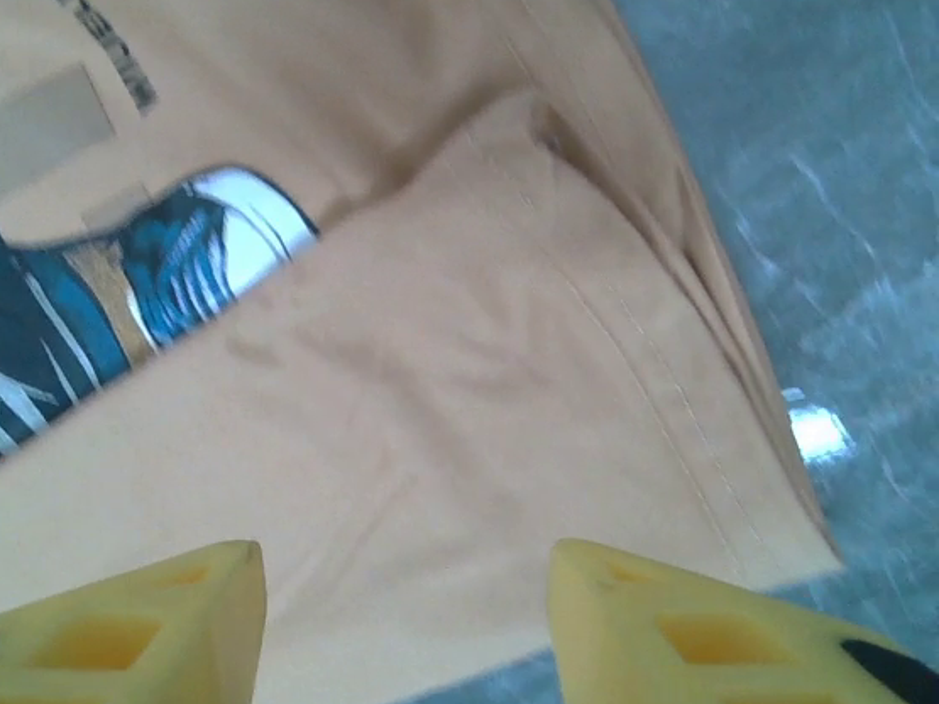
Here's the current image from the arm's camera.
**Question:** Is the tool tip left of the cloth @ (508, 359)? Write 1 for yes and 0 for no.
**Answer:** 1

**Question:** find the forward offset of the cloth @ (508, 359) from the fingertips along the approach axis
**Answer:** 6.3 centimetres

